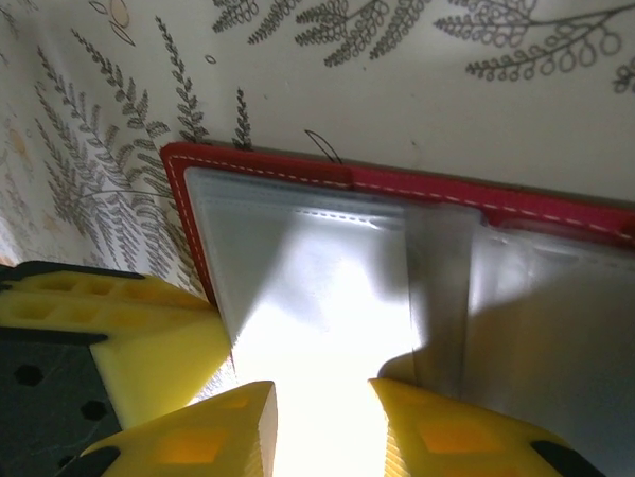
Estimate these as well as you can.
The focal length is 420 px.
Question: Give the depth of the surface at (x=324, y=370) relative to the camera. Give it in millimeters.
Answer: 108 millimeters

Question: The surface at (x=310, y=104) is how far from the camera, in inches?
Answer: 3.2 inches

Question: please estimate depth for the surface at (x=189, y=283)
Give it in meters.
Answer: 0.147 meters

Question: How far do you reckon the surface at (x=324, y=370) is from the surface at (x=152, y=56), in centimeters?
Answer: 9.1 centimeters

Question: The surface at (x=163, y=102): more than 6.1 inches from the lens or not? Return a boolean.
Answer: False

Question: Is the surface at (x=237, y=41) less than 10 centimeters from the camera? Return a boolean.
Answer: True

